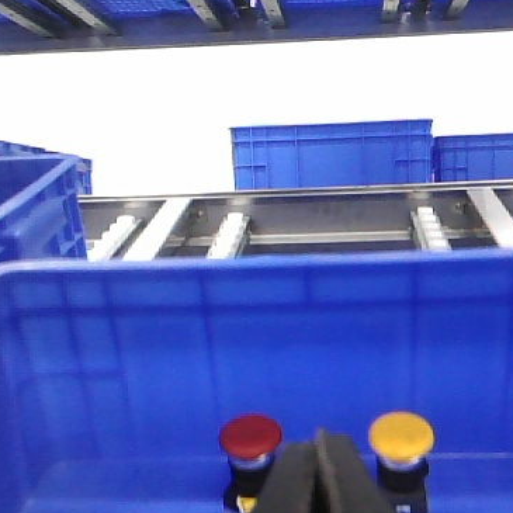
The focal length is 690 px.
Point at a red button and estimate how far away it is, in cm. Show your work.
Location: (249, 436)
Edges: (219, 437), (281, 437)
Span in pixels = 281 - 219 = 62 px
True span ≈ 3.7 cm
Distance from the camera = focal length · true span / span in pixels = 690 · 3.7 / 62 = 41.2 cm
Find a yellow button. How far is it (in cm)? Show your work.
Location: (402, 437)
Edges: (370, 437), (433, 437)
Span in pixels = 433 - 370 = 63 px
True span ≈ 3.6 cm
Distance from the camera = focal length · true span / span in pixels = 690 · 3.6 / 63 = 39.4 cm
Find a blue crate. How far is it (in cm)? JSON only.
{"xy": [44, 478], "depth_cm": 48.6}
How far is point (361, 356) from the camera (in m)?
0.456
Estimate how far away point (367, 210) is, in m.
1.050
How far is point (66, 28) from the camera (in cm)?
173.7
